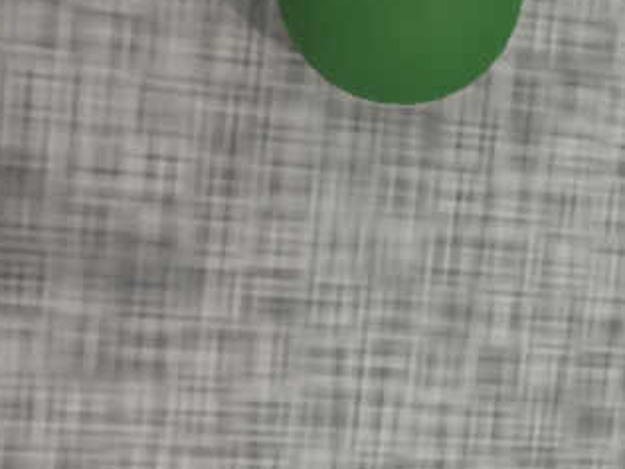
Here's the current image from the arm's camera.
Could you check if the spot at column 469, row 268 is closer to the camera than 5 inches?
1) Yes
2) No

2

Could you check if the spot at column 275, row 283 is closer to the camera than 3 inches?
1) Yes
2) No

2

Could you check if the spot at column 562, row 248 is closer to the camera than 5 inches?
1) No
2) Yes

1

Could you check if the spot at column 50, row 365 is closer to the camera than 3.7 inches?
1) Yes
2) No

2

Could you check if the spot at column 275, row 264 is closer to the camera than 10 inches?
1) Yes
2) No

1

